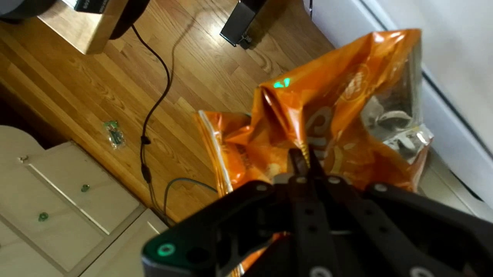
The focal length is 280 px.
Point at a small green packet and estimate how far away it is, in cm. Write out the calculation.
Pixel: (115, 135)
Opposite edges: (109, 120), (119, 147)
Size in pixels = √((119 - 109)² + (147 - 120)²) = 29 px
True size ≈ 14.0 cm
Distance from the camera = focal length × true size / size in pixels = 280 × 14.0 / 29 = 135.2 cm
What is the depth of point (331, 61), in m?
0.143
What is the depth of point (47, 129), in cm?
146.8
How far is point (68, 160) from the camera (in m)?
1.353
